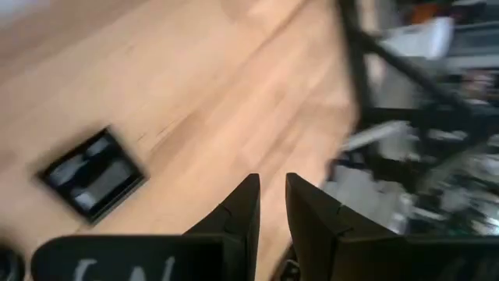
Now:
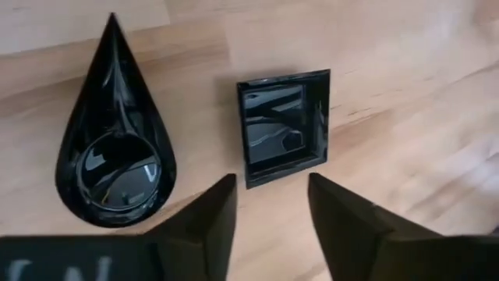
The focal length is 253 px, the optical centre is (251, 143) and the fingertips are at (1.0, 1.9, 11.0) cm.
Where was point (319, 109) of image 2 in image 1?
[122, 152]
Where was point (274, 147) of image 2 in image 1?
[102, 189]
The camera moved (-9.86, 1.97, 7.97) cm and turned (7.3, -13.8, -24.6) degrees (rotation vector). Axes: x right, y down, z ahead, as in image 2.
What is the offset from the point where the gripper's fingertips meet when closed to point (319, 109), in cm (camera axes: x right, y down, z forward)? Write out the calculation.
Same point in image 1: (122, 152)
Lens distortion: small
Without the rotation = (122, 152) rotated by (-7.3, 13.8, 24.6) degrees = (191, 144)
Shift in x = 191 - 319 = -128 px
Pixels from centre = 191 - 251 = -60 px
Depth = (focal length * move right - pixels from centre * move ahead) / shift = (253 * (-9.86) - (-60) * 7.97) / (-128) = (-2494.58 - (-478.2)) / (-128) = -2016.38 / (-128) = 15.8 cm
Right of the camera = (x - centre x) * depth / focal length = (319 - 251) * 15.8 / 253 = 4.2 cm
Down from the camera = (y - centre y) * depth / focal length = (109 - 143) * 15.8 / 253 = -2.1 cm
From the fingertips = (right, down, depth) - fingertips = (4.2, -2.1, 15.8) - (1.0, 1.9, 11.0) = (3.2, -4.0, 4.8) cm
Is that point where the fingertips would close? no
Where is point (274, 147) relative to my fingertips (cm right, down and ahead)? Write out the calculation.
Same point in image 1: (102, 189)
Lens distortion: small
Without the rotation = (102, 189) rotated by (-7.3, 13.8, 24.6) degrees = (161, 167)
Shift in x = 161 - 274 = -113 px
Pixels from centre = 161 - 251 = -90 px
Depth = (focal length * move right - pixels from centre * move ahead) / shift = (253 * (-9.86) - (-90) * 7.97) / (-113) = (-2494.58 - (-717.3)) / (-113) = -1777.28 / (-113) = 15.7 cm
Right of the camera = (x - centre x) * depth / focal length = (274 - 251) * 15.7 / 253 = 1.4 cm
Down from the camera = (y - centre y) * depth / focal length = (147 - 143) * 15.7 / 253 = 0.2 cm
From the fingertips = (right, down, depth) - fingertips = (1.4, 0.2, 15.7) - (1.0, 1.9, 11.0) = (0.4, -1.7, 4.7) cm
Is that point where the fingertips would close? no
